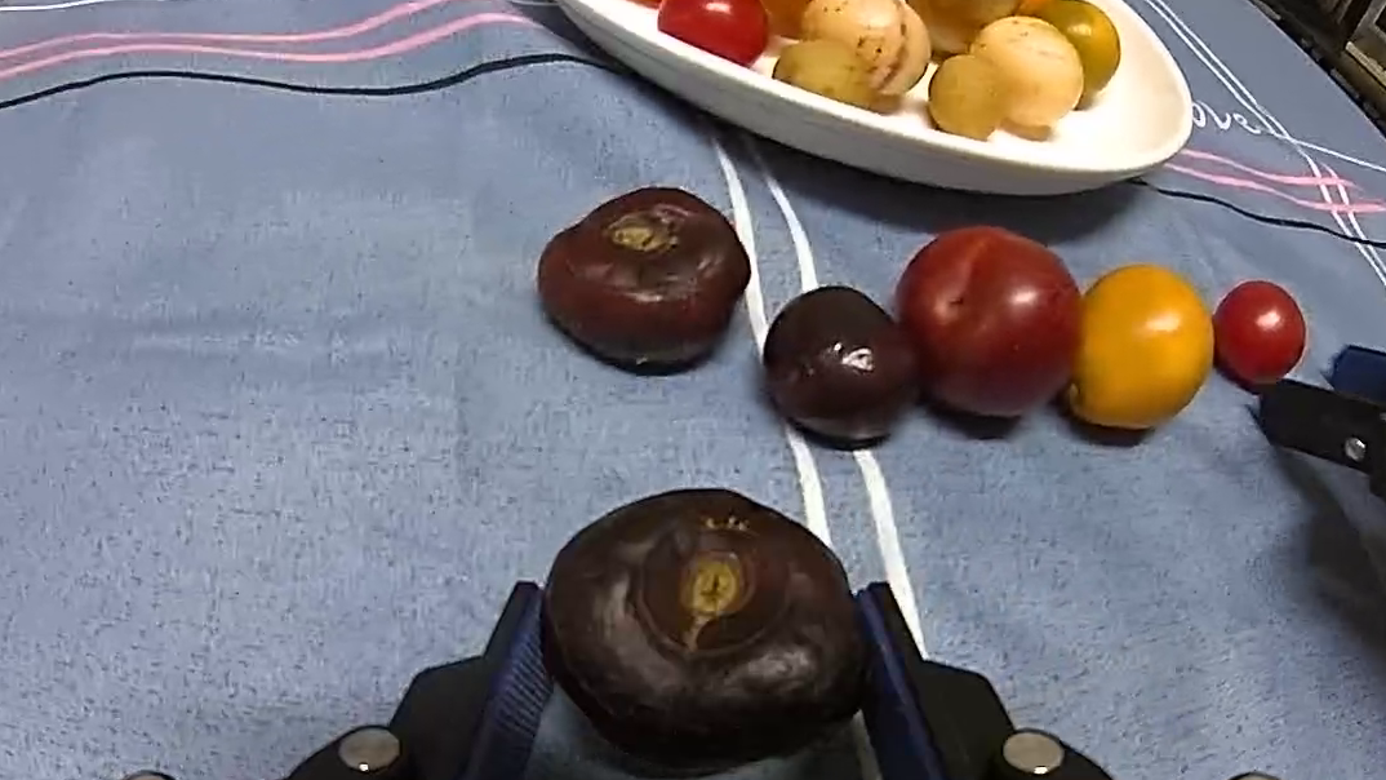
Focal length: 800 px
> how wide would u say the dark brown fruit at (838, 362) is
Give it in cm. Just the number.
3.1
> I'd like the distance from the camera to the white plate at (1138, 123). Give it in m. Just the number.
0.242
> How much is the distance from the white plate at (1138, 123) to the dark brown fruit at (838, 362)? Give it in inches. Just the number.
7.4
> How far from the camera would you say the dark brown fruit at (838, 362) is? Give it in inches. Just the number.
5.8
